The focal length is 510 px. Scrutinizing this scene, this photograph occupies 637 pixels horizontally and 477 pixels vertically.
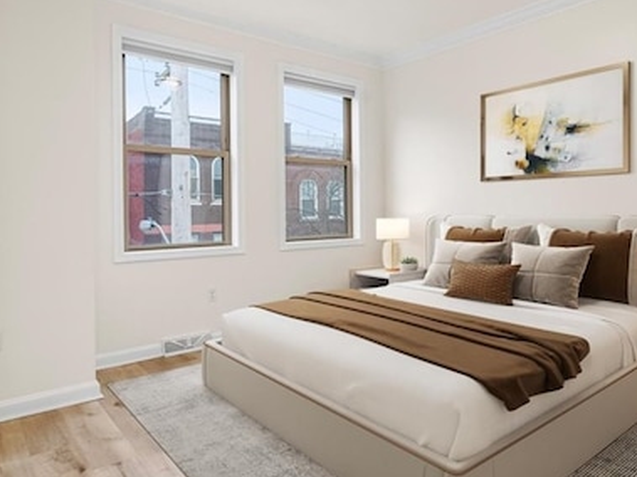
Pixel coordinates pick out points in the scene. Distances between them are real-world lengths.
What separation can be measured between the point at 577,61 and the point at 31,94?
358cm

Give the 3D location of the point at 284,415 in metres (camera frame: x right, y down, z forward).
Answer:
(-0.14, 0.85, 2.57)

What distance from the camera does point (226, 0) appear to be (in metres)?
3.95

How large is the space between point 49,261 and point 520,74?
3.56 meters

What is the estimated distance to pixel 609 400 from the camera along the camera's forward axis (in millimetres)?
2282

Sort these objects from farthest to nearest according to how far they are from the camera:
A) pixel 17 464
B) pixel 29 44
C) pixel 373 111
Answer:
pixel 373 111 > pixel 29 44 > pixel 17 464

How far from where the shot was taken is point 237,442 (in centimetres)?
266

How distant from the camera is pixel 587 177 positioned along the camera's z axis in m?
3.48

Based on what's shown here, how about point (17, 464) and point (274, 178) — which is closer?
point (17, 464)

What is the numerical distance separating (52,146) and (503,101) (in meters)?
3.24

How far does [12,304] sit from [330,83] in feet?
10.5

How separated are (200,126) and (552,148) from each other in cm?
290

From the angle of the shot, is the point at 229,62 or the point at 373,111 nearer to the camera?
the point at 229,62

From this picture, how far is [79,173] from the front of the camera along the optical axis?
3332 mm

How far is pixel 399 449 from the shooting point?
74.2 inches

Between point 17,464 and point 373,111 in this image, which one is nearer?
point 17,464

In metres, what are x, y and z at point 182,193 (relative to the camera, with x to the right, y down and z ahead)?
(-1.09, -0.38, 4.44)

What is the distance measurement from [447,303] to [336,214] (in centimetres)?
234

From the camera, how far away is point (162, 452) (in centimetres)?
265

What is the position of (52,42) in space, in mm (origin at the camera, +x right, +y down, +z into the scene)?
(-1510, -1148, 3193)

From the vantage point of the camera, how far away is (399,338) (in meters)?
2.38

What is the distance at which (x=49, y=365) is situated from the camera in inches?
130

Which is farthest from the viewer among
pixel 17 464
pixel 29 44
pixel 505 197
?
pixel 505 197
